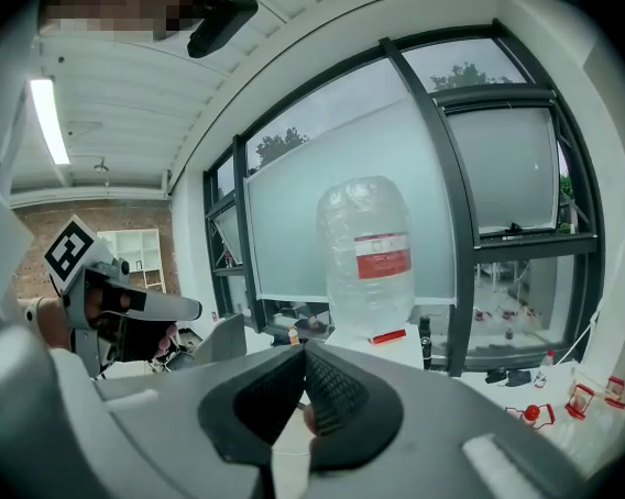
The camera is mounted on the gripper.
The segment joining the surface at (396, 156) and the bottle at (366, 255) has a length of 81.0 centimeters.
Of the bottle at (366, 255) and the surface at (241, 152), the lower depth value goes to the bottle at (366, 255).
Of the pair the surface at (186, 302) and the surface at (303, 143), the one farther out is the surface at (303, 143).
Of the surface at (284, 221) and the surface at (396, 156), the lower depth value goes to the surface at (396, 156).
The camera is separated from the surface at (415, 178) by 80.6 centimeters.
